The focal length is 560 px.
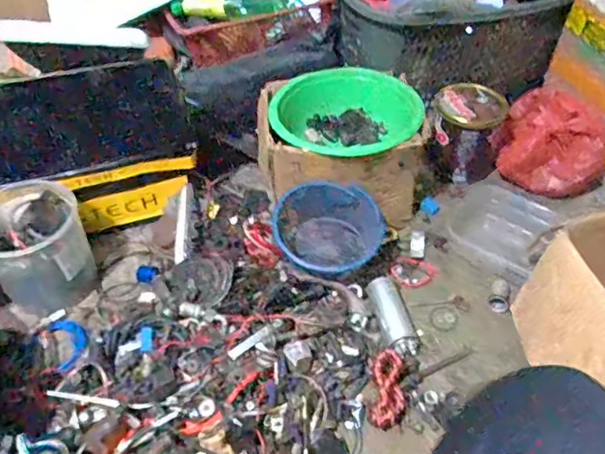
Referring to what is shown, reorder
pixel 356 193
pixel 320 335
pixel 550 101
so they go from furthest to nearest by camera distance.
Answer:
1. pixel 550 101
2. pixel 356 193
3. pixel 320 335

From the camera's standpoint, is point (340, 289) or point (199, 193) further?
point (199, 193)

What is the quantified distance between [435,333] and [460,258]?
0.162 meters

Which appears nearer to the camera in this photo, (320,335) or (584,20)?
(320,335)

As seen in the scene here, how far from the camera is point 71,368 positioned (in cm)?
88.1

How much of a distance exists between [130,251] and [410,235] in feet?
1.755

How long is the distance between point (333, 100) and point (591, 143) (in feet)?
1.744

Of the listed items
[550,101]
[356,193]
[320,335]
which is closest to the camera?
[320,335]

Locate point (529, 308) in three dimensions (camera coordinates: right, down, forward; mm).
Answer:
(342, 122, 833)

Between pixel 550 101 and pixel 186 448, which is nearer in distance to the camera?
pixel 186 448

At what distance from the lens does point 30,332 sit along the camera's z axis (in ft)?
3.093

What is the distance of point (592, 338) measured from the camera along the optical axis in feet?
2.250

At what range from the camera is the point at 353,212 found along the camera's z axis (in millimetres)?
1035

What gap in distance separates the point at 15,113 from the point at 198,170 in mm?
316

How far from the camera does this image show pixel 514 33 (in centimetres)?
112.2

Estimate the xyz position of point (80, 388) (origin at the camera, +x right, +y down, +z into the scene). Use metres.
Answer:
(-0.327, 0.238, 0.848)

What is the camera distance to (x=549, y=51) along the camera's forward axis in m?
1.130

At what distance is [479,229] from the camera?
1.118 m

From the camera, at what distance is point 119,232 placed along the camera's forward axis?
1.120m

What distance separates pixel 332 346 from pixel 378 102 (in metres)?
0.486

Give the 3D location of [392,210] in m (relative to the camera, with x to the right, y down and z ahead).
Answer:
(0.174, -0.031, 1.079)

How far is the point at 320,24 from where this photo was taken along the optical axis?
1169 millimetres

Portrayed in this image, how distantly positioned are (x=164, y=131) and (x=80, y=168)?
16.2cm
